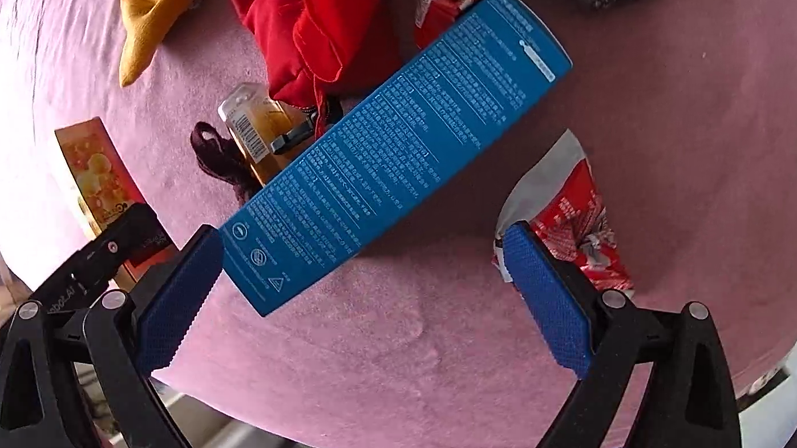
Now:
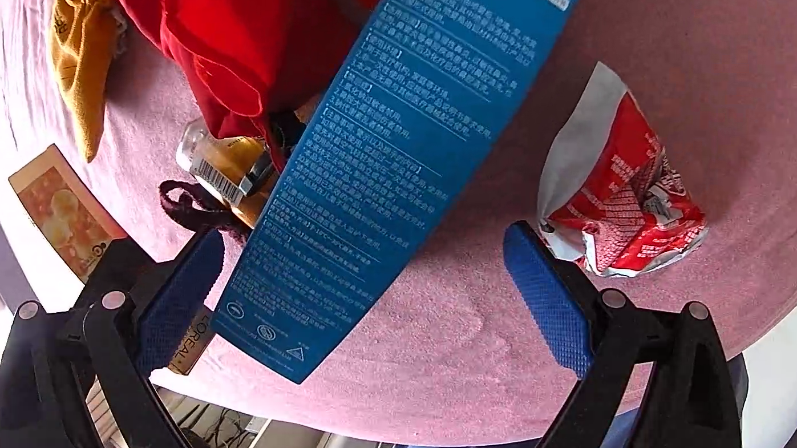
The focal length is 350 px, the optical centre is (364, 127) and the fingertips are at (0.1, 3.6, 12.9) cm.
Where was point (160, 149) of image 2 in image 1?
[195, 100]
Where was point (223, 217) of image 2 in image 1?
[237, 171]
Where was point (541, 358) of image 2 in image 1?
[463, 380]
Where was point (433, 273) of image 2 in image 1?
[394, 270]
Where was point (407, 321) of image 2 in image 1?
[357, 311]
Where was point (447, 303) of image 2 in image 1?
[398, 302]
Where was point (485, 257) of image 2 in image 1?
[442, 266]
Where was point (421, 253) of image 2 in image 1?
[395, 240]
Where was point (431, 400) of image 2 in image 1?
[351, 401]
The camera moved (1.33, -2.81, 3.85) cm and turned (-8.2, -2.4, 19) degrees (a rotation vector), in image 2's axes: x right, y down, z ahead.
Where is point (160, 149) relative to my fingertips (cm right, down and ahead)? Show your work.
Match in image 1: (195, 100)
Lens distortion: large, but it has little effect on this depth
With the camera's turn undone = (195, 100) rotated by (8.2, 2.4, -19) degrees = (203, 105)
Shift in y = 105 - 149 = -44 px
Pixels from centre = 105 - 127 = -22 px
Depth = (focal length * move down - pixels from centre * move ahead) / shift = (350 * (-2.81) - (-22) * 3.85) / (-44) = (-983.5 - (-84.7)) / (-44) = -898.8 / (-44) = 20.4 cm
Right of the camera ~ -13.6 cm
Down from the camera ~ 1.5 cm
From the fingertips = (right, down, depth) - fingertips = (-13.6, 1.5, 20.4) - (0.1, 3.6, 12.9) = (-13.7, -2.1, 7.5) cm
Would the fingertips close on that exact spot? no
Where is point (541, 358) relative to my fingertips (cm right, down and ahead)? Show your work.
Match in image 1: (463, 380)
Lens distortion: too large to triangulate
Depth ~ 14.6 cm
Right of the camera ~ 9.9 cm
Down from the camera ~ 13.0 cm
From the fingertips = (right, down, depth) - fingertips = (9.9, 13.0, 14.6) - (0.1, 3.6, 12.9) = (9.8, 9.4, 1.7) cm
Would the fingertips close on that exact spot? no
